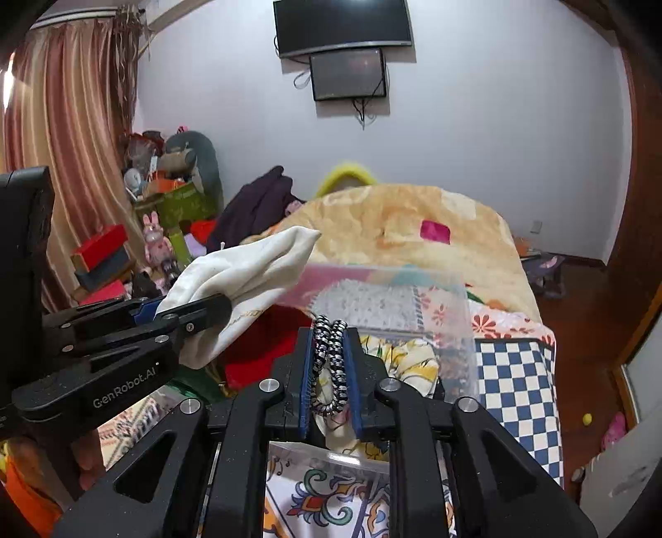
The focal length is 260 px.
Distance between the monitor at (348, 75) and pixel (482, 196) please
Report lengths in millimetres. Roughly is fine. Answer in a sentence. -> That's roughly 1037 mm.
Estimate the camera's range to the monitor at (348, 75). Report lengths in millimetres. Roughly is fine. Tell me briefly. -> Roughly 1031 mm.
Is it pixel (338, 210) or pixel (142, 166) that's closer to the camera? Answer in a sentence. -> Pixel (338, 210) sits closer.
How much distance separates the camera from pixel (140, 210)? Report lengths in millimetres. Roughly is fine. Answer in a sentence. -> That's 1354 mm.
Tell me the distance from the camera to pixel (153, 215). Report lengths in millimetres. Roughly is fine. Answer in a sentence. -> That's 923 mm.
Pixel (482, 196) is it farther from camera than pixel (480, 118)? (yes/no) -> Yes.
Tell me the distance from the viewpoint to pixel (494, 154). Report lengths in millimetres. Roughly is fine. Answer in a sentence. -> The camera is 1114 mm from pixel (494, 154).
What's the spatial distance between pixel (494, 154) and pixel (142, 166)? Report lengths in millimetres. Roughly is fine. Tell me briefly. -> About 2341 mm, straight-line.
